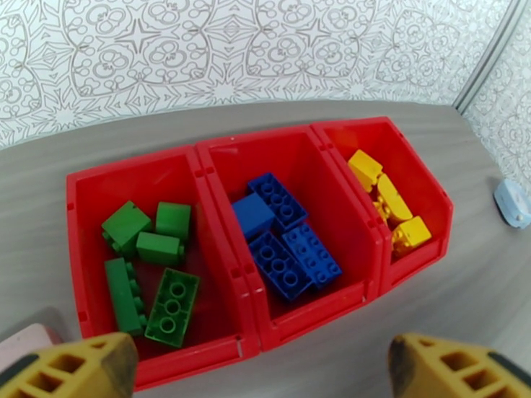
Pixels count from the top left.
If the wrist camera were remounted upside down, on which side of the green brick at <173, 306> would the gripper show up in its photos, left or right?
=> left
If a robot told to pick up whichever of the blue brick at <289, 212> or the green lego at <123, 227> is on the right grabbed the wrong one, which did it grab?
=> the green lego
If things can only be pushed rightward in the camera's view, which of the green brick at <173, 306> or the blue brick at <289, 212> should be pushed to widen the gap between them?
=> the blue brick
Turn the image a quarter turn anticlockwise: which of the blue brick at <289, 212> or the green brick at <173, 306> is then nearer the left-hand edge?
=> the blue brick
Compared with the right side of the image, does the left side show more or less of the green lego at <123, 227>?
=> more
